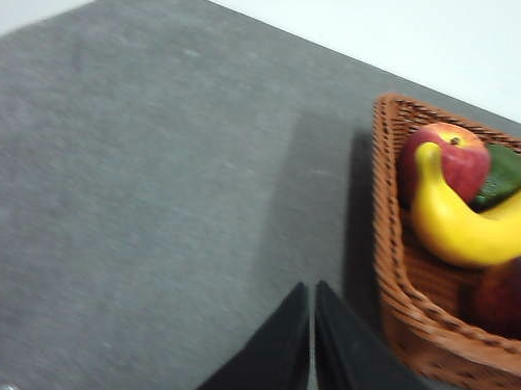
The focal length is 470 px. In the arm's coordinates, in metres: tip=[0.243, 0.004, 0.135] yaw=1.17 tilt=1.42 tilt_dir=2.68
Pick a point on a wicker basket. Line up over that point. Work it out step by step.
Wicker basket: at (471, 354)
Where the gripper would land: below the picture
Gap right in the picture ≈ 0.096 m
Gap up in the picture ≈ 0.054 m
Picture right, in the arm's axes = (cos(yaw), sin(yaw)) = (cos(1.17), sin(1.17)) = (0.390, 0.921)
Picture up, in the arm's axes = (-sin(yaw), cos(yaw)) = (-0.921, 0.390)
Move = gap right · picture right + gap up · picture up = 0.096 · (0.390, 0.921) + 0.054 · (-0.921, 0.390) = (-0.012, 0.109) m
New position = tip + move = (0.243, 0.004) + (-0.012, 0.109) = (0.231, 0.113) m
Length of the move = √((-0.012)² + 0.109²) = 0.110 m
Lined up to begin with (within 0.02 m)? 0.110 ≥ 0.02, so no
